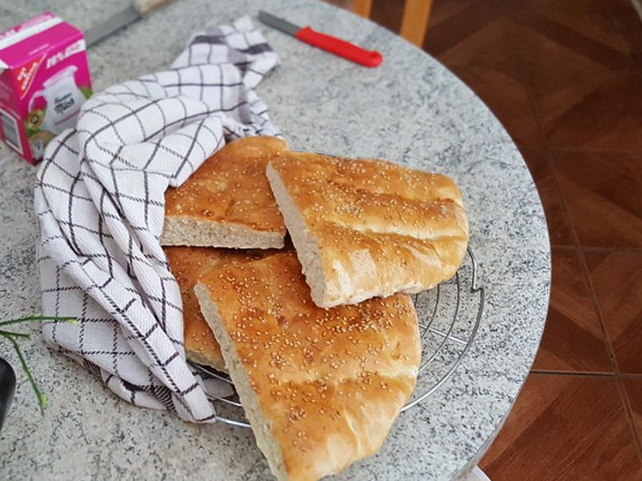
which farther the small yogurt carton or the bread slice located at x=311, y=365 - the small yogurt carton
range the kitchen towel located at x=129, y=214 to the small yogurt carton located at x=35, y=82 - 8.4 in
the bread slice located at x=311, y=365 breadth - 6.8 in
the knife located at x=324, y=41 width, estimated - 0.7 in
